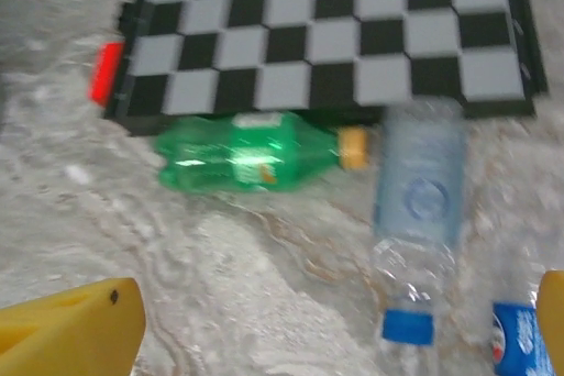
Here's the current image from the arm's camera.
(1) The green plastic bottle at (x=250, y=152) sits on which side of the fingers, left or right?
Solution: Left.
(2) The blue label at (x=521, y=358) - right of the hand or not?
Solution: Yes.
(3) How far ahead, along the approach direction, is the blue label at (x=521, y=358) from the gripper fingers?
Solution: ~8.9 cm.
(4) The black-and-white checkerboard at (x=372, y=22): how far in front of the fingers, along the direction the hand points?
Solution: ~29.0 cm.
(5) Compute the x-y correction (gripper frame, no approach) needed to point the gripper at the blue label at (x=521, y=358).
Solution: Right 10.2 cm, down 14.0 cm.
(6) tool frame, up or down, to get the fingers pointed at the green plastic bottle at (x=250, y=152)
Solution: Down.
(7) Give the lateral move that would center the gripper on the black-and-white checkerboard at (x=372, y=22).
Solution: Right 3.0 cm.
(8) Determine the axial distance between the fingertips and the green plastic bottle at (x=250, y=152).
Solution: ~20.0 cm.
